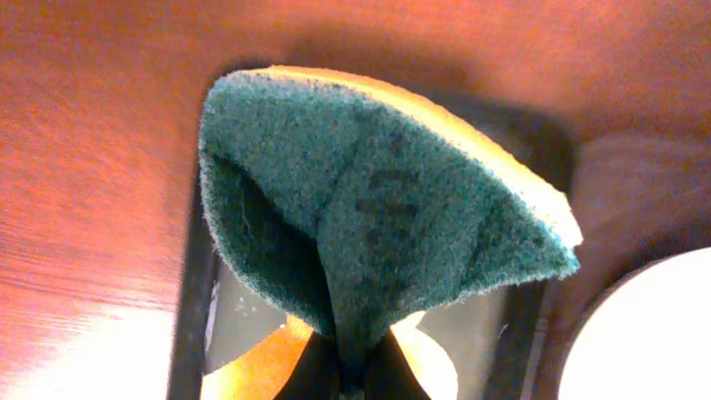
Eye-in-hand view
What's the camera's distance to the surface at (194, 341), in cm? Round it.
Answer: 21 centimeters
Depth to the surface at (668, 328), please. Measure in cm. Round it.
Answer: 22 centimeters
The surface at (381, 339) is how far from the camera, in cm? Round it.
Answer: 8 centimeters
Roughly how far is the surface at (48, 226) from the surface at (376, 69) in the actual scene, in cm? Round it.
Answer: 23 centimeters
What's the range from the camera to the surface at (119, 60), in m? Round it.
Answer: 0.22 meters
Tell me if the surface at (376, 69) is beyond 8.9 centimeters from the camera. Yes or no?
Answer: yes
